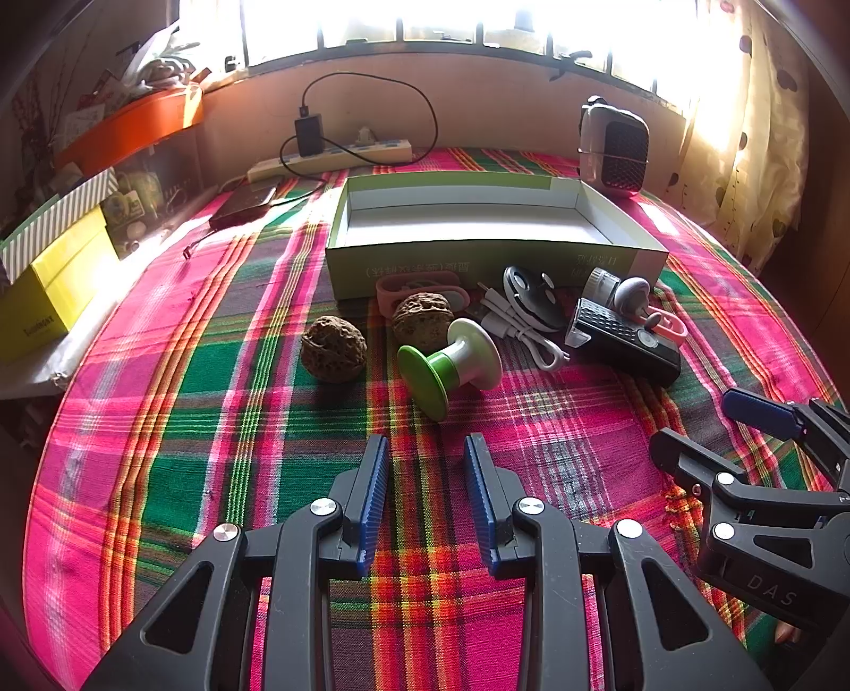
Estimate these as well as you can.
Which has less clearance from the photo's bottom edge, the walnut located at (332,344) or the power strip?
The walnut
Would the power strip need a longer hook than the walnut to pull it in to the camera?
Yes
